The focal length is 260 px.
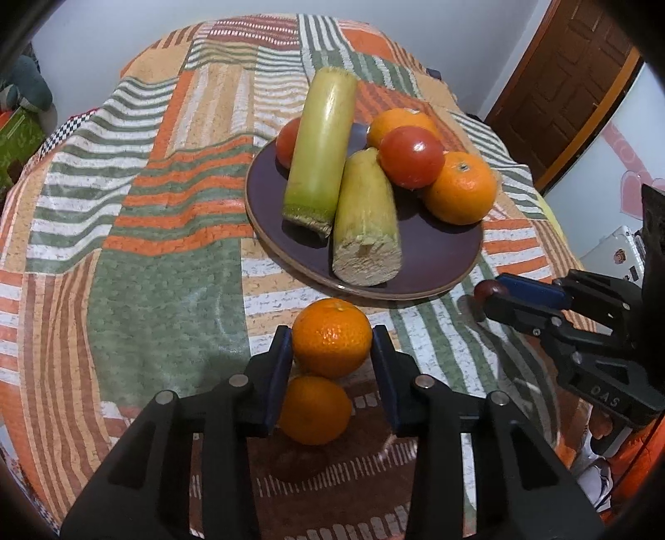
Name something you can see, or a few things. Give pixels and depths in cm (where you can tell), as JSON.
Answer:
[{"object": "dark plate", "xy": [436, 257], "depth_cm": 17.2}, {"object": "striped patchwork cloth", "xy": [158, 207], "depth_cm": 16.0}, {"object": "wooden door", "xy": [569, 83]}, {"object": "small mandarin", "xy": [331, 336], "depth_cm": 10.2}]

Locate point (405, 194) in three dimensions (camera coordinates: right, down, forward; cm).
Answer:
(6.1, -6.2, 20.5)

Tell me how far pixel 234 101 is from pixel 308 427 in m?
0.30

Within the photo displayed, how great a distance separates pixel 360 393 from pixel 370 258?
0.231ft

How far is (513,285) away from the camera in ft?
0.45

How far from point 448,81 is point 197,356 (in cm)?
203.7

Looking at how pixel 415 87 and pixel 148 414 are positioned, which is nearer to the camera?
pixel 148 414

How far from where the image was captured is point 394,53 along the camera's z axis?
0.43 metres

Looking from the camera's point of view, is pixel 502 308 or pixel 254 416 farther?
pixel 502 308

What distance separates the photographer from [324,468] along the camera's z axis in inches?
3.83

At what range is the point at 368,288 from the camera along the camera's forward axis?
0.14 metres

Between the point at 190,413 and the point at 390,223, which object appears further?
the point at 390,223

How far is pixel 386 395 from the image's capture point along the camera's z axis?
0.260 feet

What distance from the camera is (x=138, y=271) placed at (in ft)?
0.43

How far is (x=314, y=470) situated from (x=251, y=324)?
86 millimetres

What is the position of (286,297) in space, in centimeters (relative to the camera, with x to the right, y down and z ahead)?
(-2.7, 1.7, 14.4)

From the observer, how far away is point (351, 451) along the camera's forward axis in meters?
0.10

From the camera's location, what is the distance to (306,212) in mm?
140
